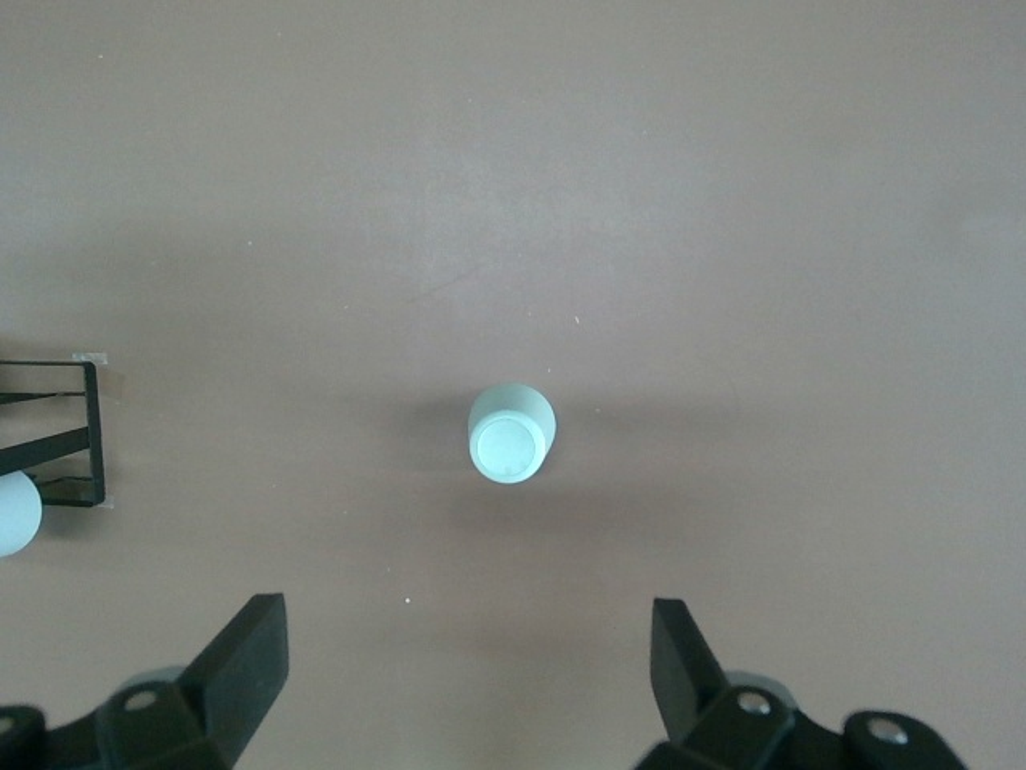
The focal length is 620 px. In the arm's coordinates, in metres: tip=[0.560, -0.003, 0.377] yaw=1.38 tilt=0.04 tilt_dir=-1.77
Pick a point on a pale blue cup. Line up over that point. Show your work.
Pale blue cup: at (510, 425)
Going straight down, the gripper lands at: (516, 421)
Offset right in the image ≈ -0.005 m
Offset up in the image ≈ -0.003 m
Image right, in the arm's axes = (cos(yaw), sin(yaw)) = (cos(1.38), sin(1.38)) = (0.190, 0.982)
Image up, in the arm's axes = (-sin(yaw), cos(yaw)) = (-0.982, 0.190)
Move = offset right × image right + offset up × image up = -0.005 × (0.190, 0.982) + (-0.003) × (-0.982, 0.190) = (0.002, -0.005) m
Goal = tip + move = (0.560, -0.003) + (0.002, -0.005) = (0.562, -0.008) m
Length of the move = √(0.002² + (-0.005)²) = 0.005 m
Lined up already (within 0.02 m)? 0.005 < 0.02, so yes
